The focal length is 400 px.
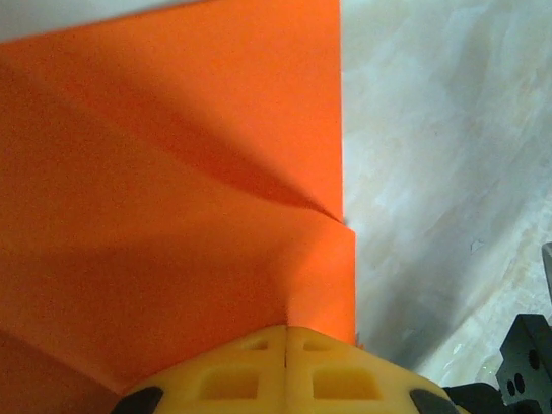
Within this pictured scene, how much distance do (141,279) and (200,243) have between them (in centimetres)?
1.1

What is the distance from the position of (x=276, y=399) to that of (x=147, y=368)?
0.92 inches

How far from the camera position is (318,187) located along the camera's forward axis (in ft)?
0.270

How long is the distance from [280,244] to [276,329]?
0.069ft

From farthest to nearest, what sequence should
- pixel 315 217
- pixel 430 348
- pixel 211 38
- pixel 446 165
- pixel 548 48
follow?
1. pixel 430 348
2. pixel 548 48
3. pixel 446 165
4. pixel 315 217
5. pixel 211 38

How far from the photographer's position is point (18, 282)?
0.051 metres

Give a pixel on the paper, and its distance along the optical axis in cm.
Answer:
(165, 176), 5.9 cm

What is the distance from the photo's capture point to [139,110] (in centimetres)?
5.3

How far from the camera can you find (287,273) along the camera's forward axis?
0.085 m

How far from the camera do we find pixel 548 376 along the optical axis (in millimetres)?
124

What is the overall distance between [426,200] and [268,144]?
0.236 feet

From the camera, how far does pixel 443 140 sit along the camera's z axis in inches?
4.59

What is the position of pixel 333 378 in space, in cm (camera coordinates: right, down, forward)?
(1.1, 3.1, 7.3)

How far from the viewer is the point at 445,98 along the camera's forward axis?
4.28 inches

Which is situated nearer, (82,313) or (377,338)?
(82,313)

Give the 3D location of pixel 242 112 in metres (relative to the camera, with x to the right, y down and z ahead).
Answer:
(-0.005, -0.015, 0.064)

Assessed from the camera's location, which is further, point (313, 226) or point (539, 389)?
point (539, 389)

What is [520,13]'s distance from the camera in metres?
0.121
